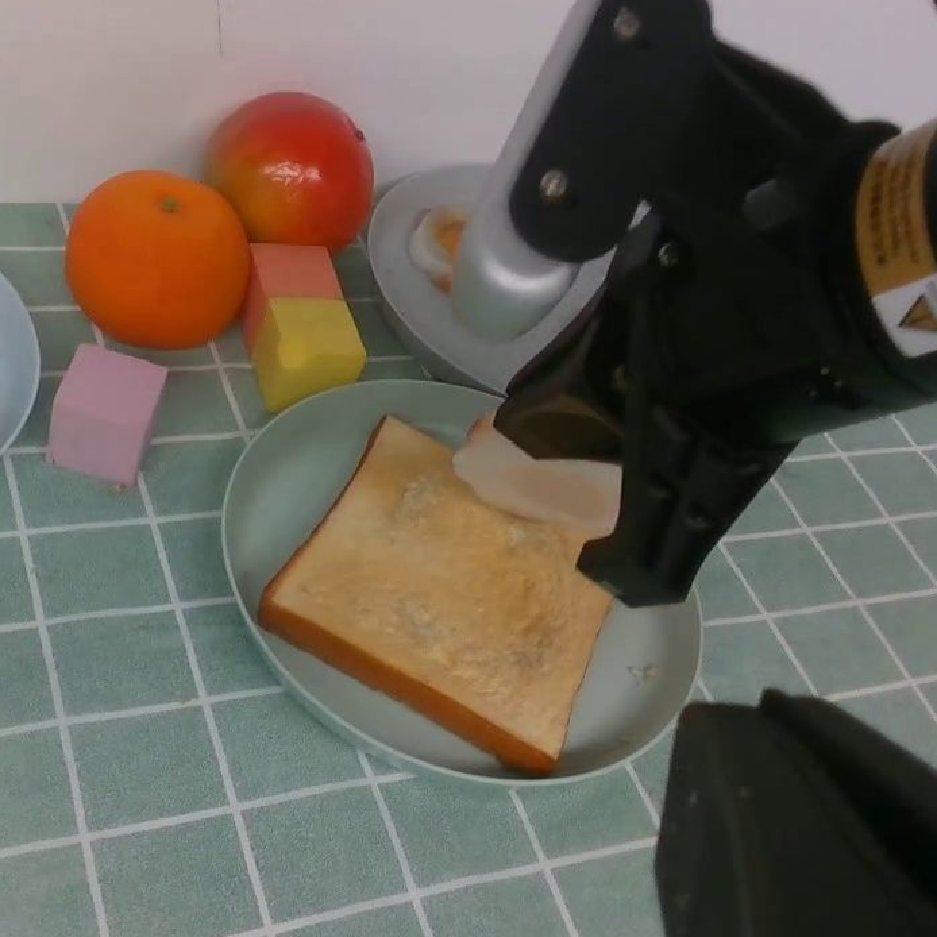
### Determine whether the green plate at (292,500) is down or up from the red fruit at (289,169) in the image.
down

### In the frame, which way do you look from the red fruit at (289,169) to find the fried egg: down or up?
down

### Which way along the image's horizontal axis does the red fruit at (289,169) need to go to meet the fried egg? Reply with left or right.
right

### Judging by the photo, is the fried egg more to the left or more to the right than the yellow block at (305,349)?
right

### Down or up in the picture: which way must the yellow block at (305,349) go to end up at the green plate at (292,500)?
down

